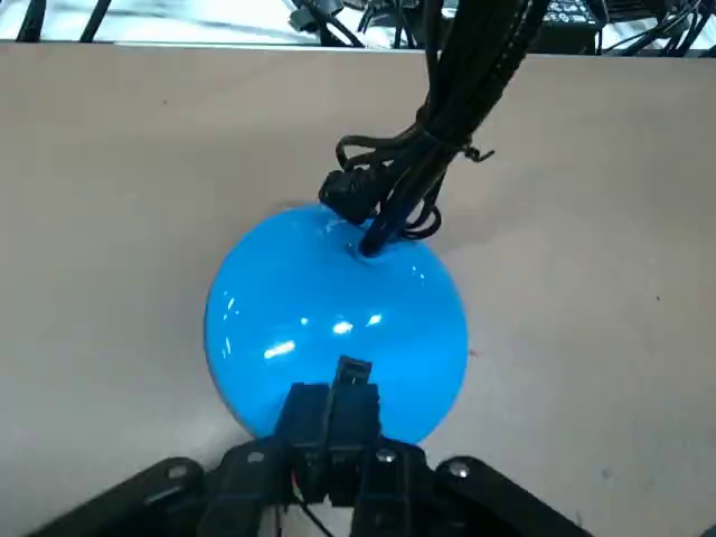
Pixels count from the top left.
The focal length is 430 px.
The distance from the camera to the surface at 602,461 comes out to 249 mm.
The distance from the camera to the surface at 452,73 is 132 mm.
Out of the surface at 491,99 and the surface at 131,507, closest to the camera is the surface at 131,507.
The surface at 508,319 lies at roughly 269 mm from the camera.
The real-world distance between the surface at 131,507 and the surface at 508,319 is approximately 230 mm.
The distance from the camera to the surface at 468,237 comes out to 285 mm.
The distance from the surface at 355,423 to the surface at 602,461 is 202 mm.
